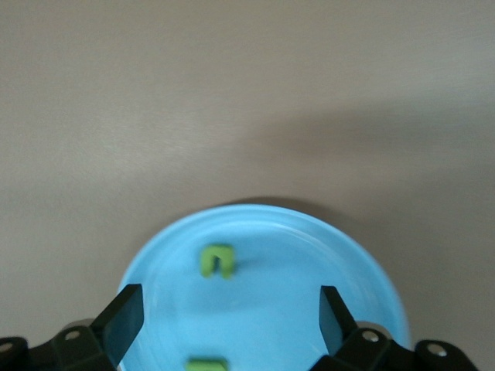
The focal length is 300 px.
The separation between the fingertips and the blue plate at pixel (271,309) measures 3 in.
